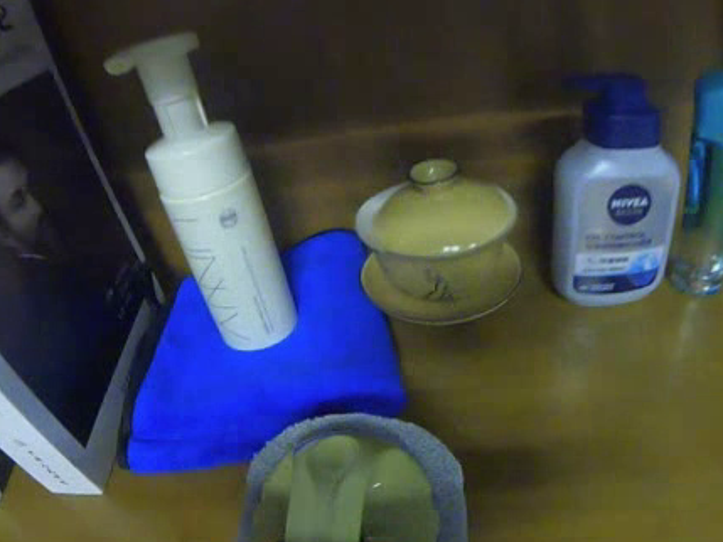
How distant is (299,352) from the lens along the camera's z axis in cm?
26.2

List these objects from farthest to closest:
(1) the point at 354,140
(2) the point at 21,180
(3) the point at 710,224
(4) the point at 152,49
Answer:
(1) the point at 354,140, (3) the point at 710,224, (2) the point at 21,180, (4) the point at 152,49

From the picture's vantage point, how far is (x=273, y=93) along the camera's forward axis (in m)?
0.29

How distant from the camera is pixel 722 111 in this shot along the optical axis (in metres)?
0.20

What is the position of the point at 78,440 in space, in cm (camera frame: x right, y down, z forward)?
(-13.0, 8.7, 21.9)

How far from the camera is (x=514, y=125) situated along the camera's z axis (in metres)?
0.31

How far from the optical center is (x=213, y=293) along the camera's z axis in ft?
0.85

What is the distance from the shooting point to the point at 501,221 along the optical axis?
0.848 ft

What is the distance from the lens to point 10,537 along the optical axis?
203 mm

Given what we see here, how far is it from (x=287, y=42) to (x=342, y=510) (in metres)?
0.26

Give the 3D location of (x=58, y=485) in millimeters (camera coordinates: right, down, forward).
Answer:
(-148, 117, 220)

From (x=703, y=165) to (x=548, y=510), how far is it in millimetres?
194

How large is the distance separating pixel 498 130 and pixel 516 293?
110mm

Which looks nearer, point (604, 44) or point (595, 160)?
point (595, 160)

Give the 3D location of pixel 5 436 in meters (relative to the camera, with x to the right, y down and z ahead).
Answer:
(-0.155, 0.079, 0.194)

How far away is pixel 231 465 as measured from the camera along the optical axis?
0.23m

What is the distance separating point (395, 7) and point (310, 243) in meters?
0.17

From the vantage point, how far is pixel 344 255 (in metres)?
0.33

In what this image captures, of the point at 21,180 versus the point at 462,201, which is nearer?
the point at 21,180

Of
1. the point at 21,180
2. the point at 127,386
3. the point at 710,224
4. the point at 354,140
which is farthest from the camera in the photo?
the point at 354,140

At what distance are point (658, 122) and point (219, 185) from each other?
19.5 centimetres

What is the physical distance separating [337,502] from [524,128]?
26.5 cm
